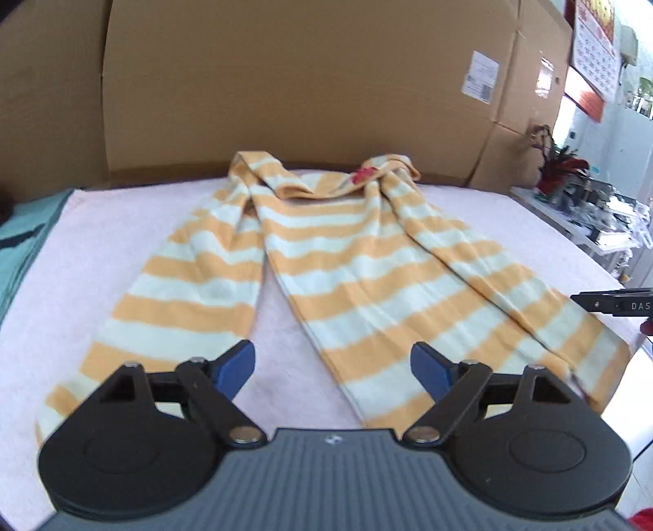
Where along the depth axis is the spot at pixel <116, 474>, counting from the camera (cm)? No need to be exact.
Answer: I'd estimate 4 cm.
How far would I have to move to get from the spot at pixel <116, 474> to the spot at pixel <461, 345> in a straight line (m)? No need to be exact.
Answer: ~0.21 m
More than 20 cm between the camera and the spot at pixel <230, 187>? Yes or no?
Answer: Yes
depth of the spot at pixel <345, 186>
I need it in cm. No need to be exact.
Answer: I'd estimate 38 cm.
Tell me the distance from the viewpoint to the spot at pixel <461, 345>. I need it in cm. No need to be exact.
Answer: 21 cm from the camera.
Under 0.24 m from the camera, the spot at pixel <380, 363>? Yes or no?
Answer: Yes
